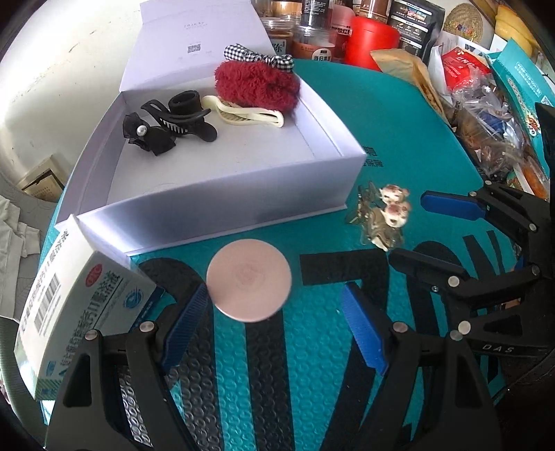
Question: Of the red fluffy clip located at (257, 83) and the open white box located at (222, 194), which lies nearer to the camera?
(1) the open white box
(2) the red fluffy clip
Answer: 1

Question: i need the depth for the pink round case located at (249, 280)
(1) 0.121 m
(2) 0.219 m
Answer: 1

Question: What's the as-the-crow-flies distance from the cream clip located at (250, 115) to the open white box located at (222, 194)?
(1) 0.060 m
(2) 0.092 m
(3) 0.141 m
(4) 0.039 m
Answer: 3

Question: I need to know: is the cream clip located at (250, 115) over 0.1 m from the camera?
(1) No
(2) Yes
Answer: 2

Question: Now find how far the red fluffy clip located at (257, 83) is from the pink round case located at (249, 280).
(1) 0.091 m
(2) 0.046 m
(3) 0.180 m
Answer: 3

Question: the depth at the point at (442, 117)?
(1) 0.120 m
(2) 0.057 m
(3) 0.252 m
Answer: 3

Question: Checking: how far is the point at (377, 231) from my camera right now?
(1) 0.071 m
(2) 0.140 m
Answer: 2

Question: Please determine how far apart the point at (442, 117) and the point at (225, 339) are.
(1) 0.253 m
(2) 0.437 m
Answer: 2

